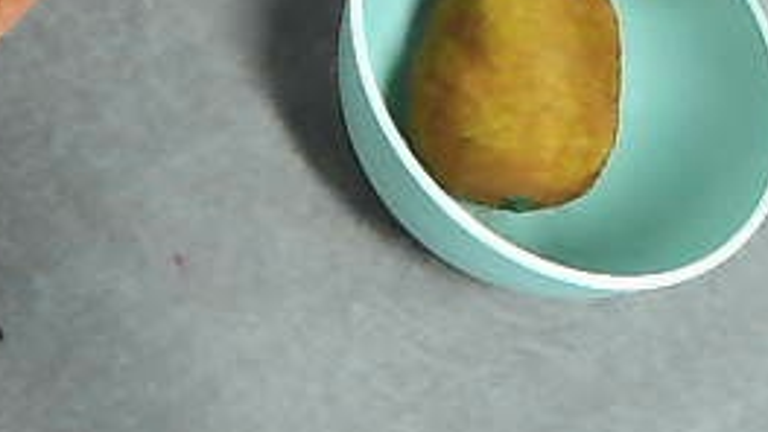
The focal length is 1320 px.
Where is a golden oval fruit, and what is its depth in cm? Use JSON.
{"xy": [512, 80], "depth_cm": 32.7}
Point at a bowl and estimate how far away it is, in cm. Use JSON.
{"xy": [699, 83], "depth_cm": 37.2}
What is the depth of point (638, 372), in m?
0.362
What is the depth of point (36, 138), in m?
0.309
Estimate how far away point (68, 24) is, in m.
0.324
